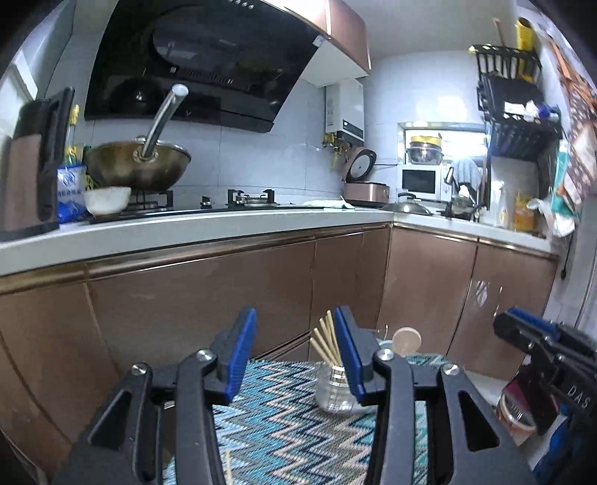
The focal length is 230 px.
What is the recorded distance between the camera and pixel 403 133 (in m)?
1.480

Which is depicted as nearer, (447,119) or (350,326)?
(350,326)

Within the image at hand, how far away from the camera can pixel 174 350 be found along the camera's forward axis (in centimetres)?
39.2

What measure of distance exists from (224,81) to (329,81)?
855 millimetres

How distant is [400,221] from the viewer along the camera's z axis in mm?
1030

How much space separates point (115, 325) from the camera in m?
0.297

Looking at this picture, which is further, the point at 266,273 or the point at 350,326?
the point at 266,273

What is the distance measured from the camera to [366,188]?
1418 mm

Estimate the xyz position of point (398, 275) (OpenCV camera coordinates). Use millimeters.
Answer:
(519, 121, 1075)

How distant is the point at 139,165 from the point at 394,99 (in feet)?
5.924

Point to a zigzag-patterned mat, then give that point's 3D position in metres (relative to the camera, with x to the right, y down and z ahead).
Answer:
[299,429], at (0.006, 0.312, 0.313)

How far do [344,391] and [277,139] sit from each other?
1214 millimetres

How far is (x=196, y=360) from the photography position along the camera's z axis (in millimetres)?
74

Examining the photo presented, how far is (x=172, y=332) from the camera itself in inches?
15.17

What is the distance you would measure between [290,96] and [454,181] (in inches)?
42.94

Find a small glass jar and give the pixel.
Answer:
(334, 390)

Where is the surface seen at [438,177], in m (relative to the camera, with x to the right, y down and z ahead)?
(0.949, -0.492, 1.257)

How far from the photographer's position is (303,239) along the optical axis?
611 mm

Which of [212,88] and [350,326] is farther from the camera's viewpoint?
[212,88]
